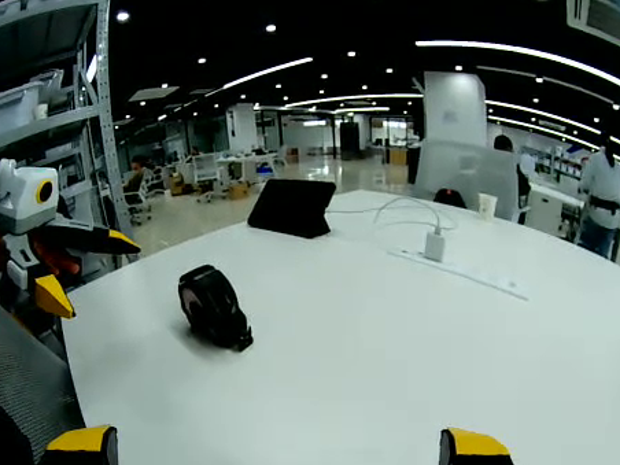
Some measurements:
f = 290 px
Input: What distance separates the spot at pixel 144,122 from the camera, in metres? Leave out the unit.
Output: 5.063
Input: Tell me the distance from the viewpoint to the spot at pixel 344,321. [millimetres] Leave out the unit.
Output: 362
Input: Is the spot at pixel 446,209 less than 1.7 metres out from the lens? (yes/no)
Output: yes
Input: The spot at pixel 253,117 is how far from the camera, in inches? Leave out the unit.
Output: 210.8
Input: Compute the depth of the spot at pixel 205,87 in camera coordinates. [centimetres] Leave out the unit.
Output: 493.4
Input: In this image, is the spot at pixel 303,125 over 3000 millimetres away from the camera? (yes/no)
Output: yes
